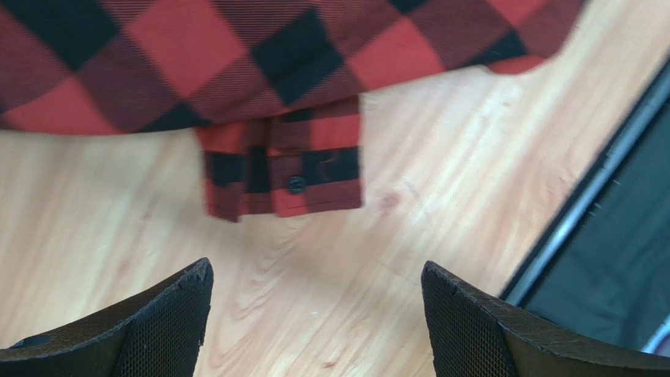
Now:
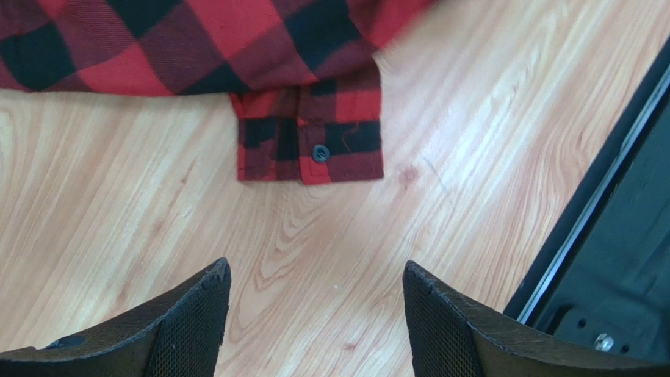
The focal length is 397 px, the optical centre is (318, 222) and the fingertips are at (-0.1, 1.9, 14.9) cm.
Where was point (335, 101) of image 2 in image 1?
[310, 128]
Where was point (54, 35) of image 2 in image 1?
out of view
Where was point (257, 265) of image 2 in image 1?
[232, 296]
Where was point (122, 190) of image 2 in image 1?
[78, 229]
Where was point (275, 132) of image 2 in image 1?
[245, 165]
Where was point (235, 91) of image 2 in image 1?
[195, 126]
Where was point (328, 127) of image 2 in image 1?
[303, 157]
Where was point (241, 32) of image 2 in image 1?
[200, 67]
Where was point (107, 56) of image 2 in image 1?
[38, 92]
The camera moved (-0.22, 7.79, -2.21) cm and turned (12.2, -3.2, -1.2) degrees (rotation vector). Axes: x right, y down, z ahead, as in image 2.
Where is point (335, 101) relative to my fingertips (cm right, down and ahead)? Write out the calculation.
Same point in image 1: (310, 128)
Lens distortion: small
With the camera's turn undone = (310, 128) rotated by (-12.2, 3.2, 1.2) degrees = (333, 214)
Disparity in y = 214 − 101 = 113 px
Pixels from centre = 214 − 222 = -8 px
Depth = (focal length × move down − pixels from centre × move ahead) / disparity = (397 × 7.79 − (-8) × (-2.21)) / 113 = (3092.63 − 17.68) / 113 = 3074.95 / 113 = 27.2 cm
Right of the camera = (x − centre x) × depth / focal length = (335 − 318) × 27.2 / 397 = 1.2 cm
Down from the camera = (y − centre y) × depth / focal length = (101 − 222) × 27.2 / 397 = -8.3 cm
From the fingertips = (right, down, depth) − fingertips = (1.2, -8.3, 27.2) − (-0.1, 1.9, 14.9) = (1.3, -10.2, 12.3) cm
Would closing now pinch that exact spot? no
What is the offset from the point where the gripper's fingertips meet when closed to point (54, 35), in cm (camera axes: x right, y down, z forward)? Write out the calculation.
Same point in image 1: out of view, so can't triangulate
Depth by eye ≈ 24.7 cm
Right of the camera ≈ -16.7 cm
Down from the camera ≈ -11.8 cm
From the fingertips = (right, down, depth) − fingertips = (-16.7, -11.8, 24.7) − (-0.1, 1.9, 14.9) = (-16.6, -13.7, 9.8) cm
Would closing now pinch that exact spot? no
